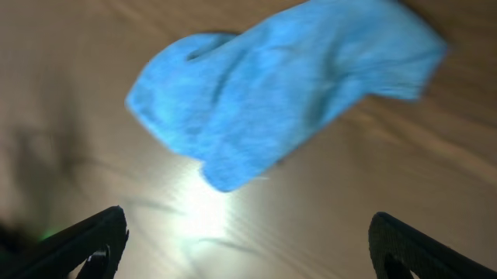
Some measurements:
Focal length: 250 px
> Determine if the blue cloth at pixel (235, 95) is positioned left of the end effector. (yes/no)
yes
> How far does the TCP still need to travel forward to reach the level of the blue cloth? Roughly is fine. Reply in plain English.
191 millimetres ahead.
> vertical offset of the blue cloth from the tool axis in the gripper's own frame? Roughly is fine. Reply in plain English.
Should be 1 millimetre up.
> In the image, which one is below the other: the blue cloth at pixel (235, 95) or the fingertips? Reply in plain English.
In the image, the fingertips are below the blue cloth at pixel (235, 95).
